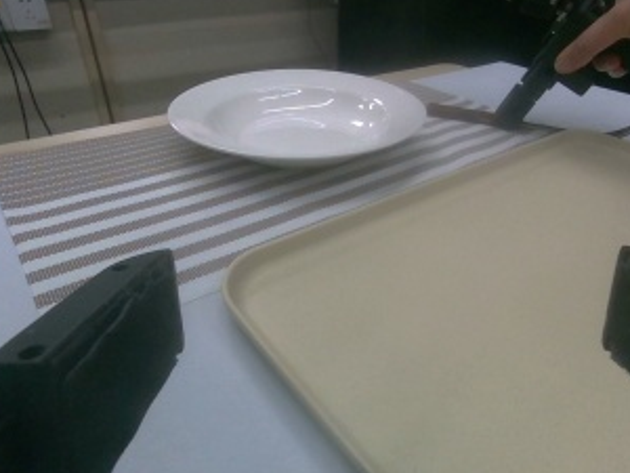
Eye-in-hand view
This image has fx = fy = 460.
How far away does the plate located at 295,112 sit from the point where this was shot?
44.1 cm.
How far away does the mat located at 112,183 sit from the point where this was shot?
34.1 cm.
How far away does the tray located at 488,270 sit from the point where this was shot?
25.1 cm.
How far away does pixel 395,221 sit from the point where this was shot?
29.2 cm.
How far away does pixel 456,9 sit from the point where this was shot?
111.9 cm.
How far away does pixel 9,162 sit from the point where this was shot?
36.8 cm.
